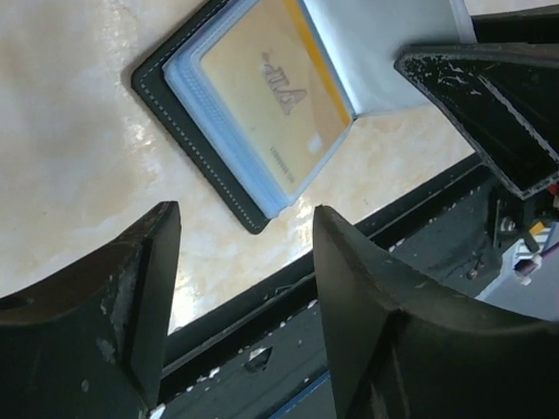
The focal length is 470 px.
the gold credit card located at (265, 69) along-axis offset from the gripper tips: 0.078 m
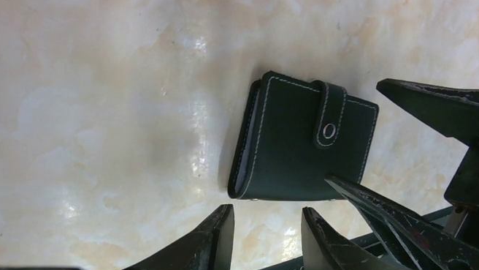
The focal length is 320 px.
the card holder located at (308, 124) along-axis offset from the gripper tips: 0.069 m
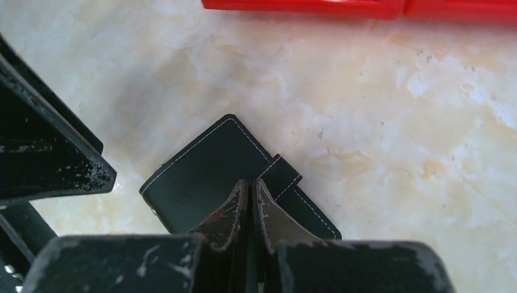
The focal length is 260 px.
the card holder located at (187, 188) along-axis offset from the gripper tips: 0.011 m
